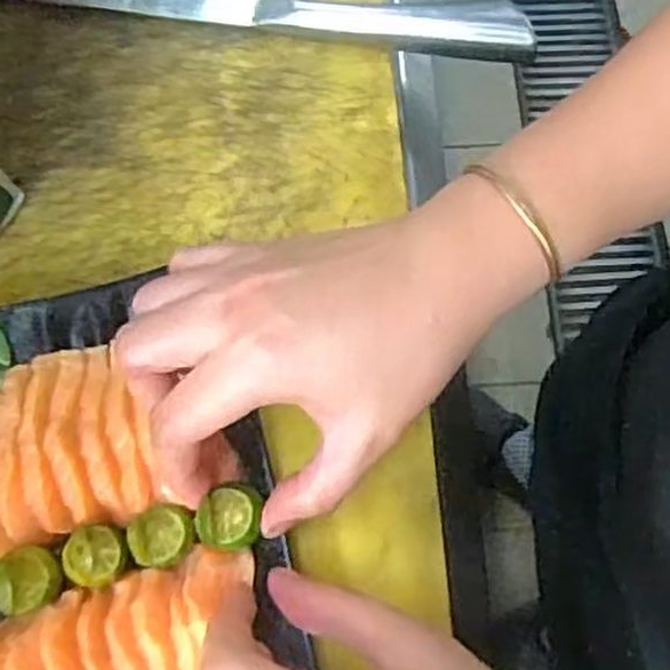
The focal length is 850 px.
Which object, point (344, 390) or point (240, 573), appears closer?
point (344, 390)

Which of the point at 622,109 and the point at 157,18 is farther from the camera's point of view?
the point at 157,18

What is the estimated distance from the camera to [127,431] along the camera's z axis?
336 mm

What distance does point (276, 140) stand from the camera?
40.2 centimetres

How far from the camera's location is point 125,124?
1.327 ft

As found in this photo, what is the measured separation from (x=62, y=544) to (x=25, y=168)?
17.5 cm

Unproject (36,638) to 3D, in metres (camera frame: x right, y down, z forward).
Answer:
(-0.103, 0.104, 0.316)

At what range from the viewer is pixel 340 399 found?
11.17 inches

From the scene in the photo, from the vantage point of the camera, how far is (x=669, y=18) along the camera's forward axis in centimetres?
29.0

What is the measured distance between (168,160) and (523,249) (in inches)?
7.51

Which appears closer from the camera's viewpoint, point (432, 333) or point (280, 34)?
point (432, 333)

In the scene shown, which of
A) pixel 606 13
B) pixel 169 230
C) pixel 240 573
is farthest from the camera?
pixel 606 13

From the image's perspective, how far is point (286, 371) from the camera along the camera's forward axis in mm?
277

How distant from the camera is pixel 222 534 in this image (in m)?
0.32

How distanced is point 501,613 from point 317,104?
0.90 m

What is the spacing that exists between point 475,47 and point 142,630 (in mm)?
291

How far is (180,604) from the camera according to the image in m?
0.32

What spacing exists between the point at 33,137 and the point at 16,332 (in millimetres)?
107

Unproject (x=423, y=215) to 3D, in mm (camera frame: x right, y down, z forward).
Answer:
(31, -42, 293)

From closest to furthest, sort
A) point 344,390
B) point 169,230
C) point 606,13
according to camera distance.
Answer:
point 344,390 < point 169,230 < point 606,13

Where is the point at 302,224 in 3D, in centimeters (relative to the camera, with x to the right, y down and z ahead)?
(-1.5, -5.2, 39.0)

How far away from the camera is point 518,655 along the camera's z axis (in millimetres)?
1112

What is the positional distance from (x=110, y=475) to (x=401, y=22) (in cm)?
24.5
